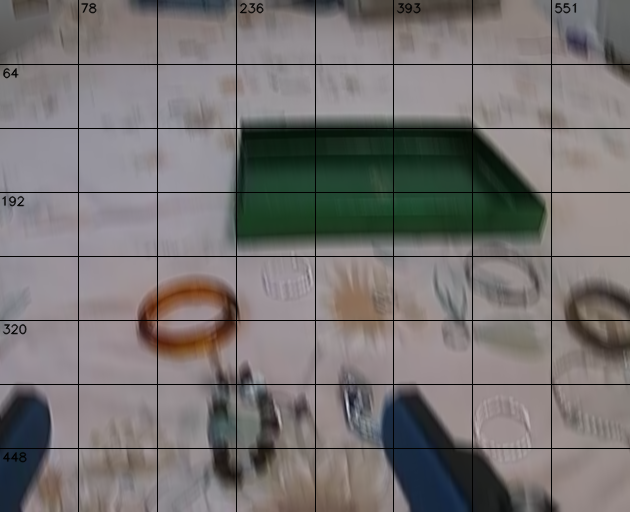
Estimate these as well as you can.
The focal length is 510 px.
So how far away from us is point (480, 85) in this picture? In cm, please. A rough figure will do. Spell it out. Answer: Ninety-two centimetres.
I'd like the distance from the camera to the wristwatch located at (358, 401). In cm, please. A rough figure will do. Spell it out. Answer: Thirty-one centimetres.
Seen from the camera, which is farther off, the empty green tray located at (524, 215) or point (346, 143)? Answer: Point (346, 143).
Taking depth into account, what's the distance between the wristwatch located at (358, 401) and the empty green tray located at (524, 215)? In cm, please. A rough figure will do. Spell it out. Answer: Twenty-six centimetres.
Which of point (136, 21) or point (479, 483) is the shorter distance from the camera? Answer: Point (479, 483).
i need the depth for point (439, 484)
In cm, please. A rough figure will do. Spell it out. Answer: Nine centimetres.
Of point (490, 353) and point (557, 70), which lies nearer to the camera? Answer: Point (490, 353).
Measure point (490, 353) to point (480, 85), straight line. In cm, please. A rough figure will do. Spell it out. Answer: Seventy-two centimetres.
